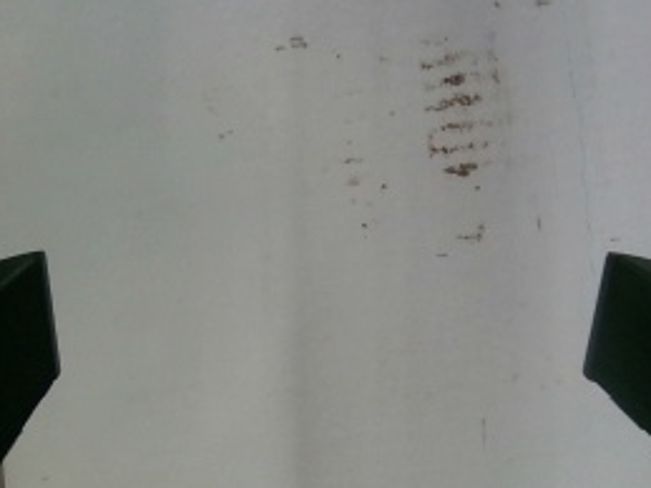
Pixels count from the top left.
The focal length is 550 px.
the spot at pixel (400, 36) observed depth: 27.7 cm
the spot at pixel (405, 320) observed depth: 27.6 cm
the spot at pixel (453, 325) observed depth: 27.9 cm
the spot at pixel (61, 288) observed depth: 25.7 cm
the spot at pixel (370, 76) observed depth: 27.5 cm
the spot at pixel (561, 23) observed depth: 28.7 cm
